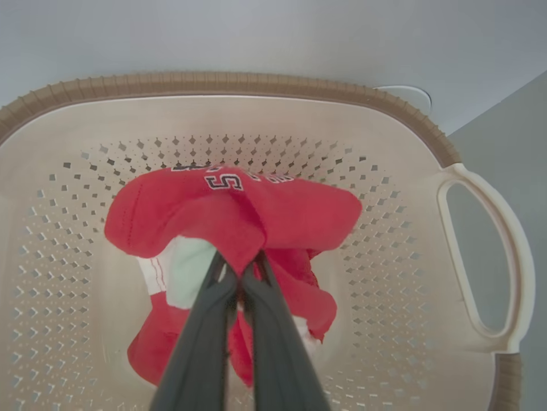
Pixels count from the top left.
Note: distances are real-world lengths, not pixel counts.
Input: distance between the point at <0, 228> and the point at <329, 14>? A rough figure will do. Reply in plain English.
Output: Straight line: 0.22 m.
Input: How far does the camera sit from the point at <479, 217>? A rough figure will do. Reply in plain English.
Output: About 0.40 m from the camera.
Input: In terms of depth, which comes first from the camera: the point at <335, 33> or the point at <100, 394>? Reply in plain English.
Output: Looks like the point at <335, 33>.
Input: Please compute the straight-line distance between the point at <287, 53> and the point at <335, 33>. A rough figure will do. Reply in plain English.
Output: Around 0.03 m.
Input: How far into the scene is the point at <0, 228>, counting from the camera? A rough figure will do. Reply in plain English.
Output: Close to 0.15 m.
